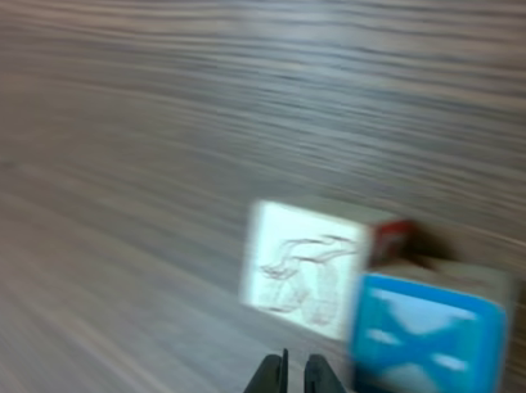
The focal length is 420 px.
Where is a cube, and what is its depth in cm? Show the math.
Pixel: (435, 307)
Opposite edges: (354, 327), (504, 357)
Apparent size = √((504 - 354)² + (357 - 327)²) = 153 px
True size ≈ 3.1 cm
Depth = focal length × true size / apparent size = 420 × 3.1 / 153 = 8.5 cm
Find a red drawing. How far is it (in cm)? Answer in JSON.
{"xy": [301, 272], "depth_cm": 10.2}
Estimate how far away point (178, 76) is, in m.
0.160
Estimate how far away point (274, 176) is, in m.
0.140
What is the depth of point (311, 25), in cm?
12.9
